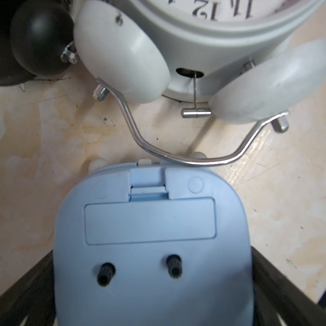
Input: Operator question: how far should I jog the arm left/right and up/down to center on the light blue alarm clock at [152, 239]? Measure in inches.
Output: right 0.0; up 0.8
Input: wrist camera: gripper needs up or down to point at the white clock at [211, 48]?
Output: up
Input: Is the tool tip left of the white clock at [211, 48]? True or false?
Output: true
